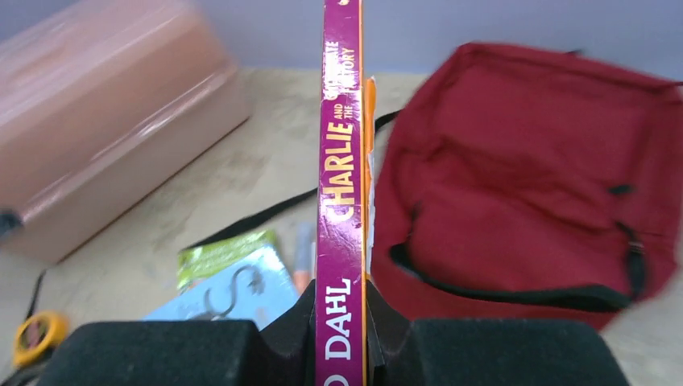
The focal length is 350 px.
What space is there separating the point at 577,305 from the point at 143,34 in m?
0.555

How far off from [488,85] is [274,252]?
370mm

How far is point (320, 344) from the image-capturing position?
7.4 centimetres

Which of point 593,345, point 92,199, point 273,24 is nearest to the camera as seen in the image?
point 593,345

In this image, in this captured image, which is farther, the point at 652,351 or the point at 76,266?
the point at 76,266

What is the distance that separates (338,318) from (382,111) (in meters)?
0.540

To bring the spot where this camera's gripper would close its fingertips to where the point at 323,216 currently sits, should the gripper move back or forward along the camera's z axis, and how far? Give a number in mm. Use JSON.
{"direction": "back", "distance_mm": 56}

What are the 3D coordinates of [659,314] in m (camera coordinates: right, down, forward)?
(0.332, 0.125, 0.367)

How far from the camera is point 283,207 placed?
0.516 metres

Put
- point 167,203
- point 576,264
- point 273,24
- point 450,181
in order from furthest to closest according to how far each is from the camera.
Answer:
1. point 273,24
2. point 167,203
3. point 450,181
4. point 576,264

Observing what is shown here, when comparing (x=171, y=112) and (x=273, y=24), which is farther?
(x=273, y=24)

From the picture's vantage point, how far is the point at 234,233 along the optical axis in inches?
19.92

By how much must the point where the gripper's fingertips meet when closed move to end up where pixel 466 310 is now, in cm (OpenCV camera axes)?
(10.4, 6.1, 15.2)

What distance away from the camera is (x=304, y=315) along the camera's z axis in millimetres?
95

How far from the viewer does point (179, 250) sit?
0.508m

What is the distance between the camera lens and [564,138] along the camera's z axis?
43.0 cm

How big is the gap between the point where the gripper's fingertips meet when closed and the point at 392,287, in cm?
23.4

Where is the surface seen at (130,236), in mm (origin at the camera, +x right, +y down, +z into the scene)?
(-337, 60, 536)

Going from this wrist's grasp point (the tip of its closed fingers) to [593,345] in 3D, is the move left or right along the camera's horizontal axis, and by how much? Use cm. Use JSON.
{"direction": "right", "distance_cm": 2.5}

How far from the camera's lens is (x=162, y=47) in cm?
45.0

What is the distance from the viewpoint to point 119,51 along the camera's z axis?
1.390 ft

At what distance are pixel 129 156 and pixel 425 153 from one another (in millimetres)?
411

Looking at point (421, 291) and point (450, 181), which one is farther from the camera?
point (450, 181)

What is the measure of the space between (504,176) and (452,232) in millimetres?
107

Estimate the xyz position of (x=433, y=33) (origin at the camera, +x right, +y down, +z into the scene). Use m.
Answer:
(0.142, -0.271, 0.572)

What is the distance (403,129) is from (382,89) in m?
0.144

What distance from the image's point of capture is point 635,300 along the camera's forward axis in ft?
1.094
